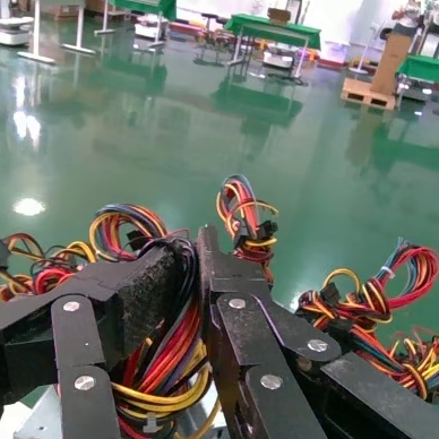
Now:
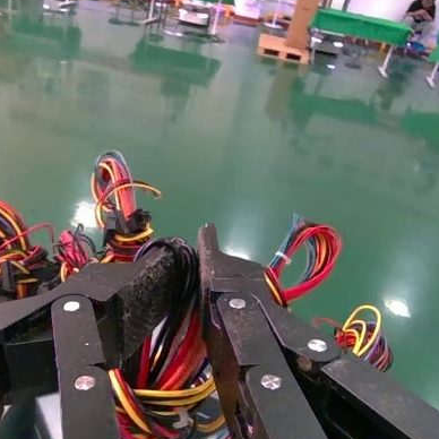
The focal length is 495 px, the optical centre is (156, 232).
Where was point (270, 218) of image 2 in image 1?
[345, 259]
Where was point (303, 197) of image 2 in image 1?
[384, 242]
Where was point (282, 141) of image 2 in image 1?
[363, 186]
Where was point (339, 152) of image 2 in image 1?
[424, 199]
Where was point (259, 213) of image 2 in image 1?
[337, 255]
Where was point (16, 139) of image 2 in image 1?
[103, 168]
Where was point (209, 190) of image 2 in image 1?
[287, 229]
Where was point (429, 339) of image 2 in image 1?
out of view
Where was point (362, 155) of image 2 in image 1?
out of view
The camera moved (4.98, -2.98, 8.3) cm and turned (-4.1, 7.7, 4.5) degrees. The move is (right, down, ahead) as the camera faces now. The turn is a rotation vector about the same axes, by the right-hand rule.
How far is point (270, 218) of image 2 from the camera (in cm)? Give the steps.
Same point in image 1: (345, 259)
Lens distortion: small
Corrected for the turn = (345, 259) rotated by (4.1, -7.7, -4.5) degrees = (272, 211)
Parallax in y = 211 − 218 = -7 px, too small to triangulate
Depth by eye ≈ 262.4 cm
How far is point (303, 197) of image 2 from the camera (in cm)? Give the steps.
Same point in image 1: (384, 242)
Lens distortion: small
Corrected for the turn = (384, 242) rotated by (4.1, -7.7, -4.5) degrees = (307, 192)
Parallax in y = 192 − 197 = -5 px, too small to triangulate
Depth by eye ≈ 287.3 cm
